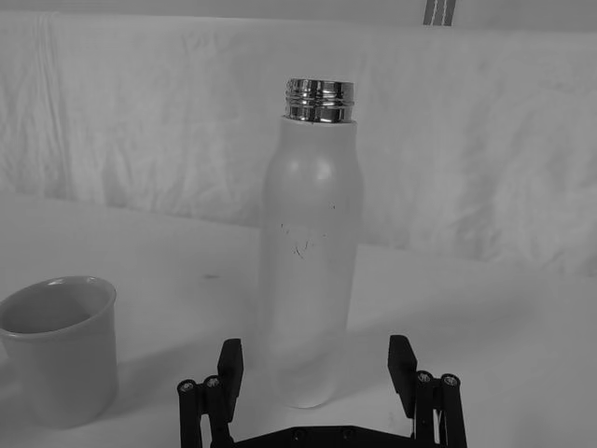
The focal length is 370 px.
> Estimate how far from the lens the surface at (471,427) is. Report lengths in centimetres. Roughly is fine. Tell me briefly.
27 cm from the camera.
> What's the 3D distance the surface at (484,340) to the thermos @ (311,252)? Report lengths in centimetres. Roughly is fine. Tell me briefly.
About 24 cm apart.
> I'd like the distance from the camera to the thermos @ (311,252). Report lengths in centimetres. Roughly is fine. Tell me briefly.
22 cm.
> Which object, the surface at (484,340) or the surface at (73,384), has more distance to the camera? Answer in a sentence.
That would be the surface at (484,340).
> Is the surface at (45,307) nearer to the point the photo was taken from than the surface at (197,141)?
Yes
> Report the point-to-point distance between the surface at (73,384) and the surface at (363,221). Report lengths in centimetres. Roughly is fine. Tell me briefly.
Roughly 47 cm.
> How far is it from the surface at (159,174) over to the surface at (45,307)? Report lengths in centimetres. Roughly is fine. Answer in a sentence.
The distance is about 44 cm.
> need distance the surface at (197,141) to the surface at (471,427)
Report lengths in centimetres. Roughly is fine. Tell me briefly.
Just about 55 cm.
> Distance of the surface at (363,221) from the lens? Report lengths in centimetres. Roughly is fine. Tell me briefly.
61 cm from the camera.
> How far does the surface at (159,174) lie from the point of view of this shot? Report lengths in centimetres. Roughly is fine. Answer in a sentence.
The depth is 66 cm.
